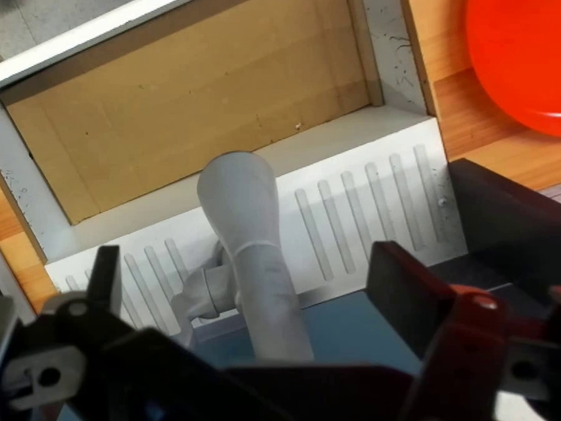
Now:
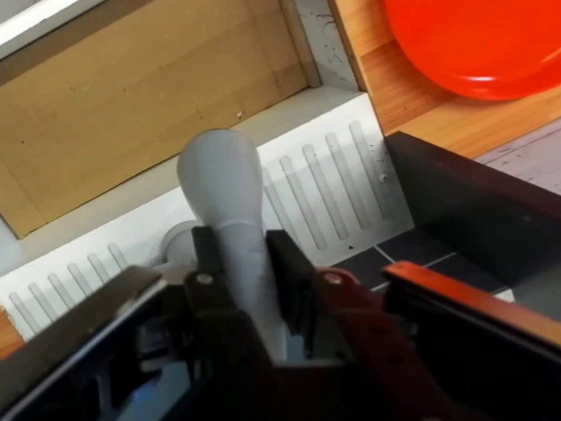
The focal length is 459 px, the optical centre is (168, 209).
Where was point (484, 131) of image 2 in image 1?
[548, 165]
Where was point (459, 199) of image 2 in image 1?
[523, 230]
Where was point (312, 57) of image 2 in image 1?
[377, 76]
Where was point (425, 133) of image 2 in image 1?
[490, 162]
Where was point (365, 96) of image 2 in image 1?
[434, 121]
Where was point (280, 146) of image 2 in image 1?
[343, 162]
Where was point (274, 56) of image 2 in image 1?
[340, 71]
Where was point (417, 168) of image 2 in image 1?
[479, 196]
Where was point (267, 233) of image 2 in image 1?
moved
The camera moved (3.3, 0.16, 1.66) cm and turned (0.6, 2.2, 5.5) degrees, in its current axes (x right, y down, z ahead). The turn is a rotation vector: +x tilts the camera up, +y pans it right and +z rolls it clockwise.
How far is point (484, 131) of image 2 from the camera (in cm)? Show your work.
In image 1: (548, 165)
Lens distortion: small
With the camera's turn undone = (548, 165) rotated by (-0.6, -2.2, -5.5) degrees = (513, 137)
Parallax in x = 513 − 484 = 29 px
Pixels from centre = 513 − 168 = 345 px
Depth = (focal length × move right − pixels from centre × move ahead) / parallax = (459 × 3.3 − 345 × 1.66) / 29 = (1514.7 − 572.7) / 29 = 942 / 29 = 32.5 cm
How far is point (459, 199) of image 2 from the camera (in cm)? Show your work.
In image 1: (523, 230)
Lens distortion: small
With the camera's turn undone = (523, 230) rotated by (-0.6, -2.2, -5.5) degrees = (496, 202)
Parallax in x = 496 − 459 = 37 px
Pixels from centre = 496 − 168 = 328 px
Depth = (focal length × move right − pixels from centre × move ahead) / parallax = (459 × 3.3 − 328 × 1.66) / 37 = (1514.7 − 544.48) / 37 = 970.22 / 37 = 26.2 cm
